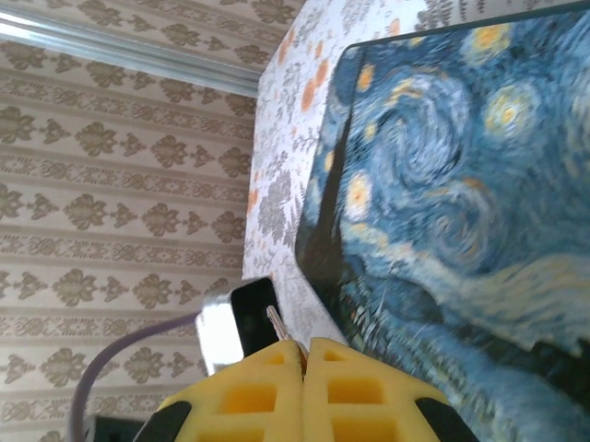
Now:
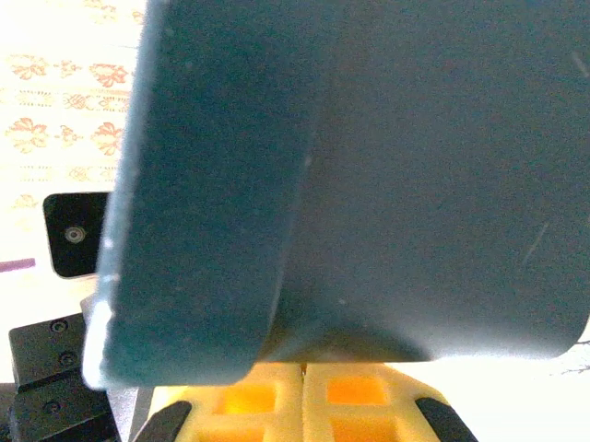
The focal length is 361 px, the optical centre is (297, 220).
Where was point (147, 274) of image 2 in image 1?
out of view
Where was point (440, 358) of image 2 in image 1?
out of view
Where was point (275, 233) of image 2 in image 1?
out of view
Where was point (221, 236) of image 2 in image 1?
out of view
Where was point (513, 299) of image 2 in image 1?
out of view
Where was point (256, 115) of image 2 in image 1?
out of view
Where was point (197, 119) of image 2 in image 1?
out of view
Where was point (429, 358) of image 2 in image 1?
out of view
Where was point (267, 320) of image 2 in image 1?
out of view
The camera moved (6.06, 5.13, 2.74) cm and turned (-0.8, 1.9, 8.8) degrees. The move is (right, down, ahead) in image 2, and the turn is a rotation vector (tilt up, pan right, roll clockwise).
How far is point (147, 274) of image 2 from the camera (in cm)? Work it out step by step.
In image 1: out of view, so can't triangulate
Depth by eye ≈ 4.7 cm
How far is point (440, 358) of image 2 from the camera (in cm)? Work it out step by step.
In image 1: out of view, so can't triangulate
Depth by eye ≈ 6.8 cm
